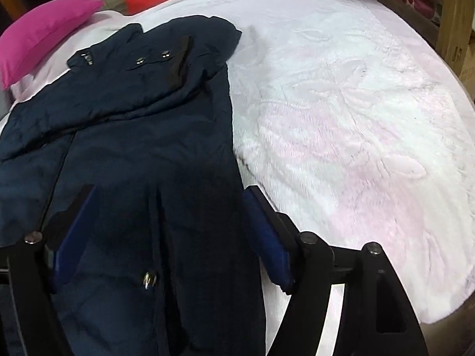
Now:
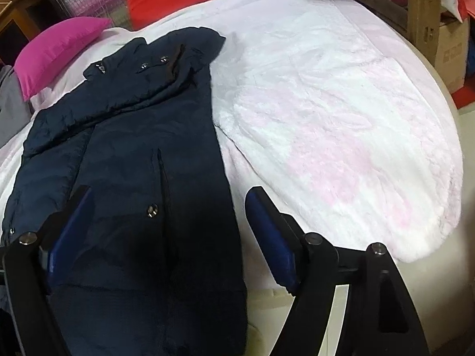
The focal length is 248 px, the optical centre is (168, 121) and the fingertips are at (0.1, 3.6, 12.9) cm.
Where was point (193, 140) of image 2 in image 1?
[206, 178]
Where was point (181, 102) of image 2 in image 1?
[189, 117]
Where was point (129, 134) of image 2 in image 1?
[118, 156]
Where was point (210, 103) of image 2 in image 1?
[230, 124]
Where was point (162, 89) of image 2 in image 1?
[163, 96]
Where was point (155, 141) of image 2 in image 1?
[153, 172]
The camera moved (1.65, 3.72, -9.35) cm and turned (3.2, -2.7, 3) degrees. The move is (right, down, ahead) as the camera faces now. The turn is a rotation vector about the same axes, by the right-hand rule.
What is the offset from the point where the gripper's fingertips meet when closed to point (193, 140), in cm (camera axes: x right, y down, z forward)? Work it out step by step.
Same point in image 1: (206, 178)
Lens distortion: small
Corrected for the turn = (206, 178) rotated by (-3.2, 2.7, -3) degrees = (222, 191)
Shift in y = 191 - 140 = 51 px
Pixels from centre = 191 - 121 = 70 px
Depth = (focal length × move down - pixels from centre × move ahead) / shift = (248 × 3.72 - 70 × (-9.35)) / 51 = (922.56 - (-654.5)) / 51 = 1577.06 / 51 = 30.9 cm
Right of the camera = (x - centre x) × depth / focal length = (193 - 168) × 30.9 / 248 = 3.1 cm
Down from the camera = (y - centre y) × depth / focal length = (140 - 121) × 30.9 / 248 = 2.4 cm
From the fingertips = (right, down, depth) - fingertips = (3.1, 2.4, 30.9) - (0.1, 3.6, 12.9) = (3.0, -1.2, 18.0) cm
Would the fingertips close on that exact spot? no
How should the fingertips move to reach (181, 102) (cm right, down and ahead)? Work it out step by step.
Same point in image 1: (189, 117)
Lens distortion: small
Corrected for the turn = (189, 117) rotated by (-3.2, 2.7, -3) degrees = (201, 129)
Shift in y = 129 - 102 = 27 px
Pixels from centre = 129 - 121 = 8 px
Depth = (focal length × move down - pixels from centre × move ahead) / shift = (248 × 3.72 - 8 × (-9.35)) / 27 = (922.56 - (-74.8)) / 27 = 997.36 / 27 = 36.9 cm
Right of the camera = (x - centre x) × depth / focal length = (181 - 168) × 36.9 / 248 = 1.9 cm
Down from the camera = (y - centre y) × depth / focal length = (102 - 121) × 36.9 / 248 = -2.8 cm
From the fingertips = (right, down, depth) - fingertips = (1.9, -2.8, 36.9) - (0.1, 3.6, 12.9) = (1.8, -6.4, 24.0) cm
Would the fingertips close on that exact spot? no
